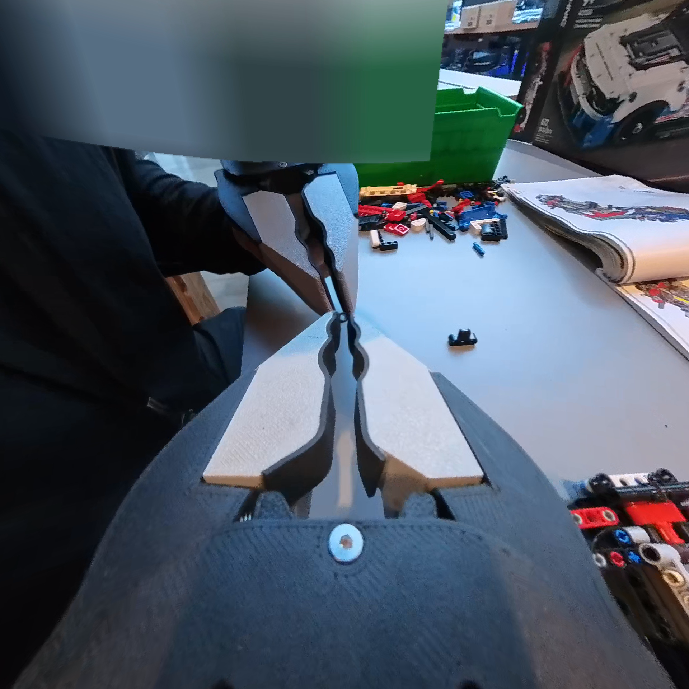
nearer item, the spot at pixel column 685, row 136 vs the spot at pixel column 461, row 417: the spot at pixel column 461, row 417
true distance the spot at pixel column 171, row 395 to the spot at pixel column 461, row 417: 23.0 centimetres
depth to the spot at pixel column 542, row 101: 56.6 centimetres
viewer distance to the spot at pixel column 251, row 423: 7.7 centimetres
